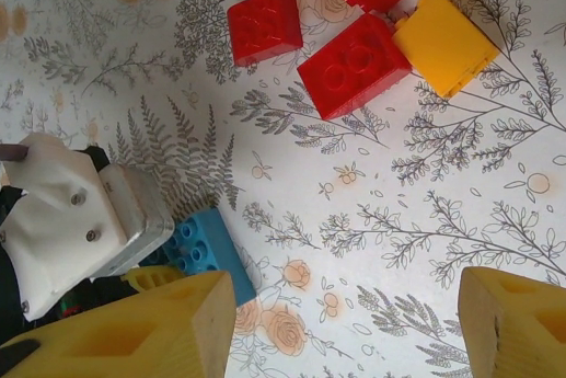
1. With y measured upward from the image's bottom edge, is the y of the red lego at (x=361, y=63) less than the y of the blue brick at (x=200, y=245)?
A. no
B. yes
A
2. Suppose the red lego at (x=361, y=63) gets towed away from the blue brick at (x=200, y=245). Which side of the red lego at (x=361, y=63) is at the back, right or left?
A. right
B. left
B
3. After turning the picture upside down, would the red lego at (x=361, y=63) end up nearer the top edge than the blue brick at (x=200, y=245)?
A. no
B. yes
A
